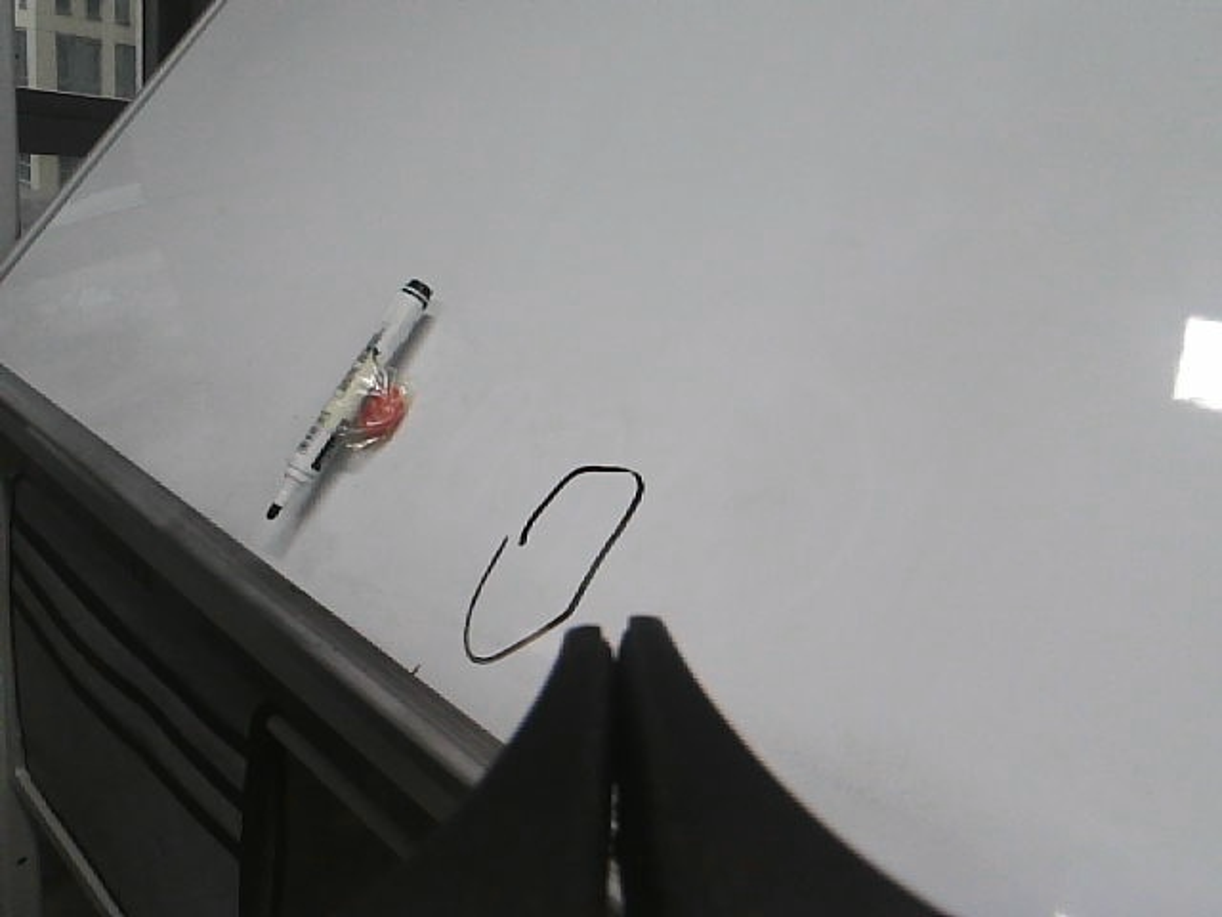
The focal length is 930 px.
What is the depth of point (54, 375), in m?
0.643
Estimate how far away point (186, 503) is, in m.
0.517
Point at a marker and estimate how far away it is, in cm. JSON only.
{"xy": [413, 297], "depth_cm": 47.3}
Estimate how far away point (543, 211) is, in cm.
48.7
